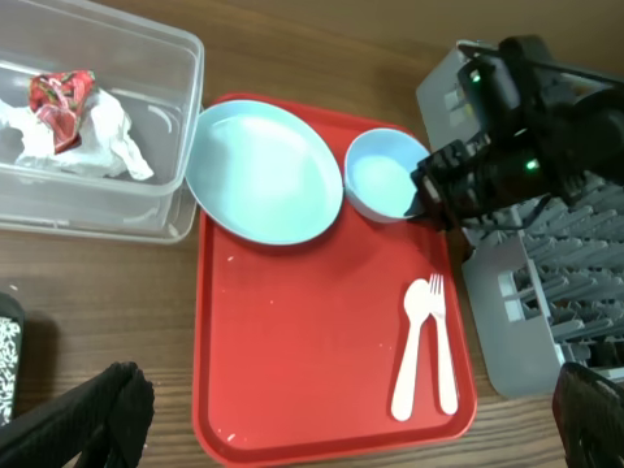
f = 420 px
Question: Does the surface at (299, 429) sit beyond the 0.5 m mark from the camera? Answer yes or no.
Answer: No

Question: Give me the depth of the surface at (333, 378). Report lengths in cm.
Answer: The camera is 42.0 cm from the surface at (333, 378).

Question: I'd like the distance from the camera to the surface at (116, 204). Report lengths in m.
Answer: Roughly 0.378 m from the viewpoint.

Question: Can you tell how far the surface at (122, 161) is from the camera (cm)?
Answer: Around 42.4 cm.

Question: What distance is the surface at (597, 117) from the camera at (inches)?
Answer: It's 10.1 in away.

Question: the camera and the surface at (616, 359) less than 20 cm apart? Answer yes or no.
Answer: No

